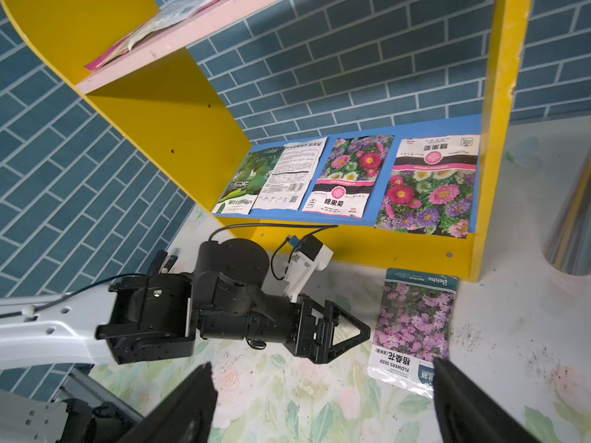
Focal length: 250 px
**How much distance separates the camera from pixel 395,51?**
About 52.0 centimetres

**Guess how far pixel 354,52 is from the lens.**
About 55.7 centimetres

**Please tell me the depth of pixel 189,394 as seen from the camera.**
About 8.5 centimetres

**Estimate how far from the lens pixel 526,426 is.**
About 26.3 centimetres

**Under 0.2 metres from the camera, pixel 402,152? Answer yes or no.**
No

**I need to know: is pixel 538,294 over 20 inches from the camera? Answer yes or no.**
No

